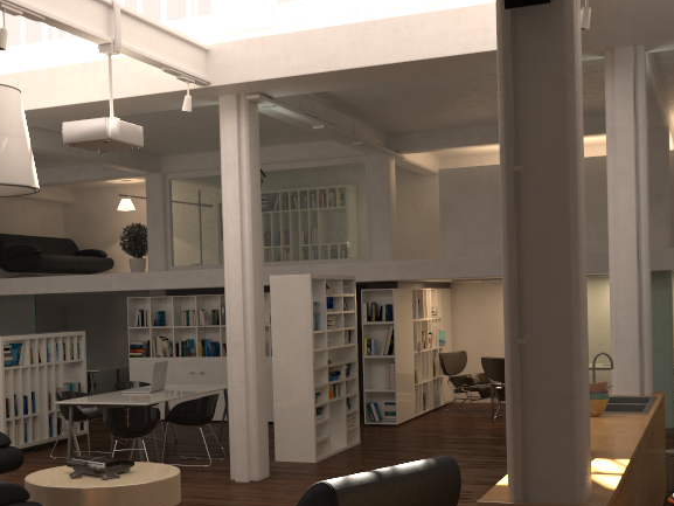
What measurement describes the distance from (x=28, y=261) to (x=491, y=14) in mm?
14265

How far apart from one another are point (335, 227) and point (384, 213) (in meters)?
1.06

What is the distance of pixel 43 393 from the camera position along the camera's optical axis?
16.7 m

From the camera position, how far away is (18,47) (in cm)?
1514

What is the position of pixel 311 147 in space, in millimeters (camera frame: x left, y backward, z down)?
(502, -19925, -1991)

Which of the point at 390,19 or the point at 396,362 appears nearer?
the point at 390,19

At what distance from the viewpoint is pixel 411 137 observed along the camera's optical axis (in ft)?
63.2

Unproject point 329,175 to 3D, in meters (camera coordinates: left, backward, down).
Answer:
(0.15, -19.98, -1.46)

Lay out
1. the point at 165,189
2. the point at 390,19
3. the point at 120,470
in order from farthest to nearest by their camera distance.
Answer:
1. the point at 165,189
2. the point at 390,19
3. the point at 120,470

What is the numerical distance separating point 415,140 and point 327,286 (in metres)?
4.54

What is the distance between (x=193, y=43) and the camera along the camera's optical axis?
1241cm

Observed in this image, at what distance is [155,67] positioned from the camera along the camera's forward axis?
11.8m

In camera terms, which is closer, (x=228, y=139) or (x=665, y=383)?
(x=228, y=139)

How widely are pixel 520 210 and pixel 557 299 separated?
529mm

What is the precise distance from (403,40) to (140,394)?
23.1 ft

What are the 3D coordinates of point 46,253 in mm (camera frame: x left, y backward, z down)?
(6979, -24445, -15)

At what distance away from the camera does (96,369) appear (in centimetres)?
2224

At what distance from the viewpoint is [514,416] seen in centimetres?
582

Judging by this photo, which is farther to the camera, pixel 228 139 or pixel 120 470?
pixel 228 139

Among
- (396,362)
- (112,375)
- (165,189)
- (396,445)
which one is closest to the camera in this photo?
(396,445)

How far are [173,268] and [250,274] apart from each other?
794 centimetres

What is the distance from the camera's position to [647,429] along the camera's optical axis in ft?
29.8

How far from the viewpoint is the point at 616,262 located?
467 inches
